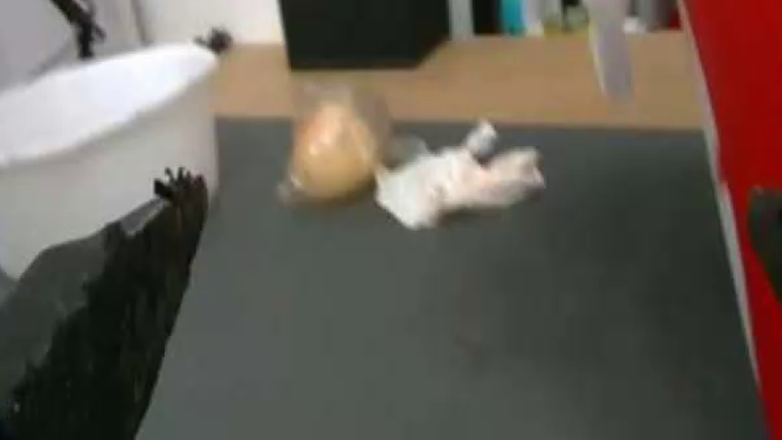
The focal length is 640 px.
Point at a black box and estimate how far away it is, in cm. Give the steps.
Position in the image: (366, 9)
Opposite edges: (282, 21), (447, 5)
Size in pixels = √((447 - 282)² + (21 - 5)²) = 166 px
True size ≈ 22.9 cm
Depth = focal length × true size / size in pixels = 640 × 22.9 / 166 = 88.3 cm
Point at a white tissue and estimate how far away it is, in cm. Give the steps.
Position in the image: (445, 181)
Opposite edges: (391, 213), (528, 148)
Size in pixels = √((528 - 391)² + (213 - 148)²) = 152 px
True size ≈ 11.4 cm
Depth = focal length × true size / size in pixels = 640 × 11.4 / 152 = 48.0 cm
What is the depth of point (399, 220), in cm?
50.5
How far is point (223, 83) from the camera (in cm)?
93.4
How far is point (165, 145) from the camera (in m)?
0.51
